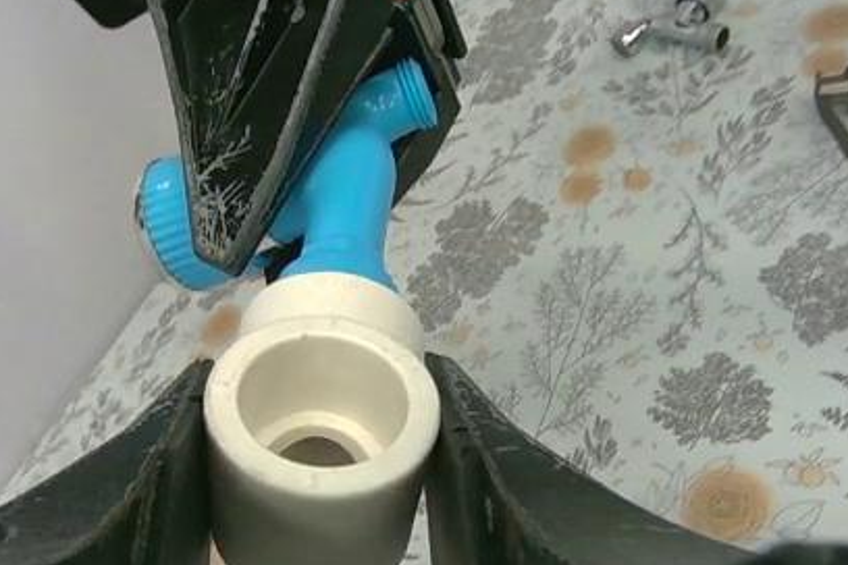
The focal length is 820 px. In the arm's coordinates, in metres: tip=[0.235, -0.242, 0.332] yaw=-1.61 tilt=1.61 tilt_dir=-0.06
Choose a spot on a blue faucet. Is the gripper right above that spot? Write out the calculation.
Blue faucet: pixel (339, 202)
Where the gripper would land: (325, 383)
Error right in the image: about 0.000 m
Error up in the image: about 0.055 m
Image right, in the arm's axes = (cos(yaw), sin(yaw)) = (cos(-1.61), sin(-1.61)) = (-0.039, -0.999)
Image up, in the arm's axes = (-sin(yaw), cos(yaw)) = (0.999, -0.039)
Move = error right * image right + error up * image up = 0.000 * (-0.039, -0.999) + 0.055 * (0.999, -0.039) = (0.055, -0.002) m
Goal = tip + move = (0.235, -0.242) + (0.055, -0.002) = (0.290, -0.244) m
Distance to move = sqrt(0.055^2 + (-0.002)^2) = 0.055 m
Lined up (within 0.02 m)? 0.055 >= 0.02, so no
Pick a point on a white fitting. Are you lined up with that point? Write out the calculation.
White fitting: pixel (321, 399)
Where the gripper would land: (325, 383)
Error right in the image: about 0.003 m
Error up in the image: about -0.008 m
Image right, in the arm's axes = (cos(yaw), sin(yaw)) = (cos(-1.61), sin(-1.61)) = (-0.039, -0.999)
Image up, in the arm's axes = (-sin(yaw), cos(yaw)) = (0.999, -0.039)
Move = error right * image right + error up * image up = 0.003 * (-0.039, -0.999) + (-0.008) * (0.999, -0.039) = (-0.008, -0.003) m
Goal = tip + move = (0.235, -0.242) + (-0.008, -0.003) = (0.227, -0.245) m
Distance to move = sqrt((-0.008)^2 + (-0.003)^2) = 0.009 m
Lined up (within 0.02 m)? 0.009 < 0.02, so yes
